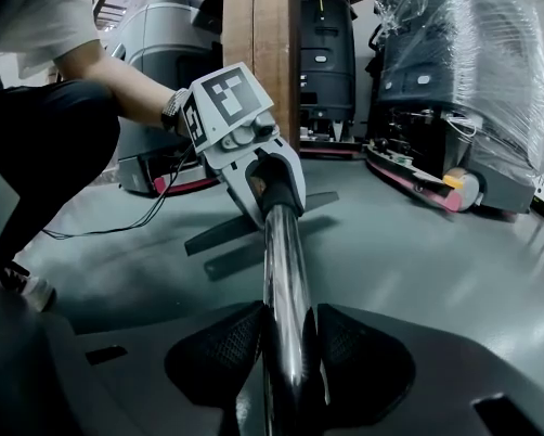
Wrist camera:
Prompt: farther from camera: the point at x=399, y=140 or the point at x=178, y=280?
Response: the point at x=399, y=140

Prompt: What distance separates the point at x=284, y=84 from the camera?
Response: 28.5 centimetres

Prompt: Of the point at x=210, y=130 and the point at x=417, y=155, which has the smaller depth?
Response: the point at x=210, y=130

